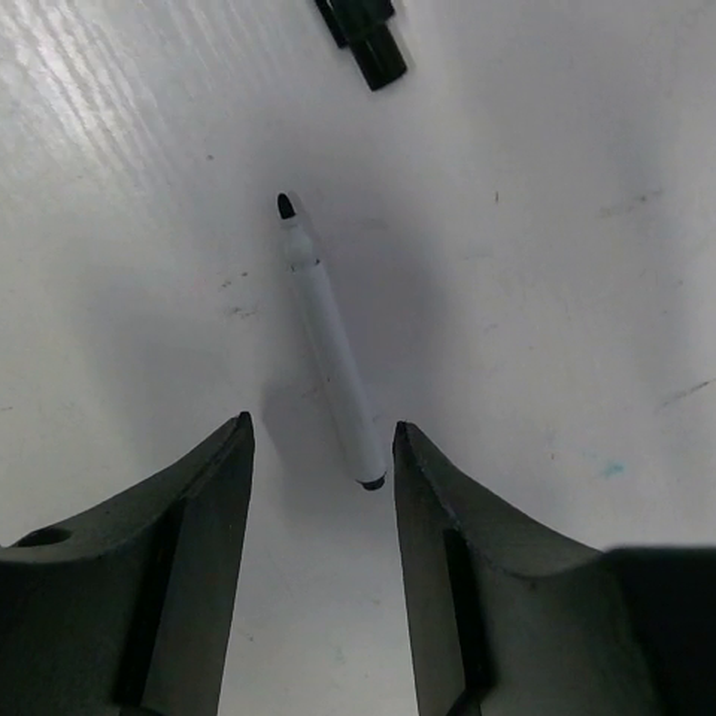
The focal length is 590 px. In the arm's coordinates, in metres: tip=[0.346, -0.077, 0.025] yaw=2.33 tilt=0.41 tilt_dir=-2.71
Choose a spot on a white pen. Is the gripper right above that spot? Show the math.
White pen: at (351, 409)
Where the gripper would land: (318, 397)
Offset right in the picture ≈ 0.009 m
Offset up in the picture ≈ -0.004 m
Picture right, in the arm's axes = (cos(yaw), sin(yaw)) = (cos(2.33), sin(2.33)) = (-0.688, 0.725)
Picture up, in the arm's axes = (-sin(yaw), cos(yaw)) = (-0.725, -0.688)
Move = offset right × picture right + offset up × picture up = 0.009 × (-0.688, 0.725) + (-0.004) × (-0.725, -0.688) = (-0.003, 0.009) m
Target = tip + move = (0.346, -0.077) + (-0.003, 0.009) = (0.343, -0.068) m
Length of the move = √((-0.003)² + 0.009²) = 0.009 m
Lined up (within 0.02 m)? 0.009 < 0.02, so yes
